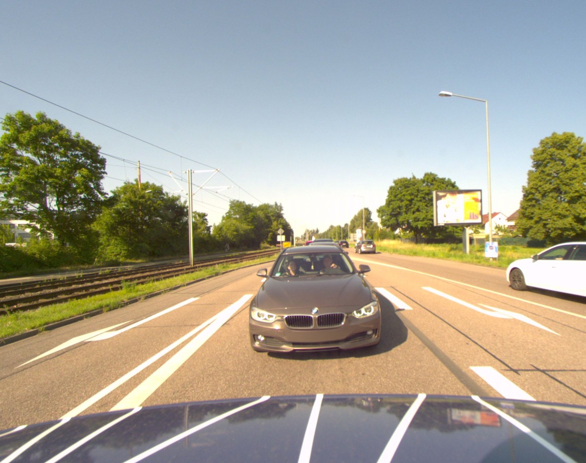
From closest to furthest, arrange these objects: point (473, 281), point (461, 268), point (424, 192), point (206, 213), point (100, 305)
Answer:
point (100, 305) < point (473, 281) < point (461, 268) < point (206, 213) < point (424, 192)

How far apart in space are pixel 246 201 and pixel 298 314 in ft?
235

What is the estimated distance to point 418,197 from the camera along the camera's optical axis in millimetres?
55960

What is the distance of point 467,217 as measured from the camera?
22903mm

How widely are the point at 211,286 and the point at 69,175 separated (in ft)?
61.9

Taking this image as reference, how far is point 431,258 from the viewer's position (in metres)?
22.5

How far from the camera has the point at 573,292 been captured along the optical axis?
247 inches

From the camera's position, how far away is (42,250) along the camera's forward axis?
2401 cm

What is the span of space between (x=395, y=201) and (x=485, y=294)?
5246 centimetres

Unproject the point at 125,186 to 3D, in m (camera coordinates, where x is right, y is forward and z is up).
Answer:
(-17.73, 34.70, 4.81)

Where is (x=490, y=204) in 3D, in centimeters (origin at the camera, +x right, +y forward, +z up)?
(1154, 1657, 154)

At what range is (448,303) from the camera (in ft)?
24.2

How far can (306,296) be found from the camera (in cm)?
418

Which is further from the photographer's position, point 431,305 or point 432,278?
point 432,278

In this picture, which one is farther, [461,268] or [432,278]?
[461,268]

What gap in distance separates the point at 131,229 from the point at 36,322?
28.8 meters

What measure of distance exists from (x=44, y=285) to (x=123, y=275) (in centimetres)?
493

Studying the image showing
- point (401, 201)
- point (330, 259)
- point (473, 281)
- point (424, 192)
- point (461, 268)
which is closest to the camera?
point (330, 259)

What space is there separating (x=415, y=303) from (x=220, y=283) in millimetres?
8547

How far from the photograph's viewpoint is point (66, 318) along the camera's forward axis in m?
7.51

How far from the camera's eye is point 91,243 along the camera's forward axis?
2778 centimetres

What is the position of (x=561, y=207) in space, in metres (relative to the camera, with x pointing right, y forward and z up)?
(32.20, 33.29, 2.85)

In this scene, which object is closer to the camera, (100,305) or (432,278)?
(100,305)
